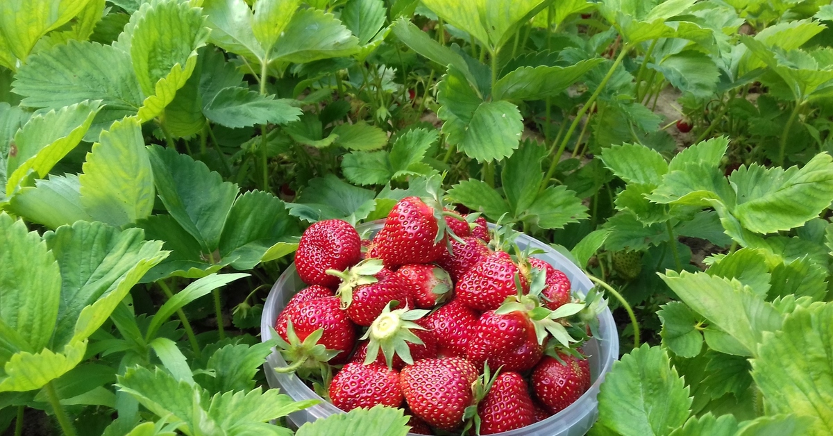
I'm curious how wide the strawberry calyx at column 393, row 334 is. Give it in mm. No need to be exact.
Around 28 millimeters across.
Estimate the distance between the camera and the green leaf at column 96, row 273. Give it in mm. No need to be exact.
Close to 274 millimeters.
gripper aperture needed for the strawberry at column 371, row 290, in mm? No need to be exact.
29 millimeters wide.
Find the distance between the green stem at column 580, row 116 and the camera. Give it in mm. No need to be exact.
It's 439 millimeters away.
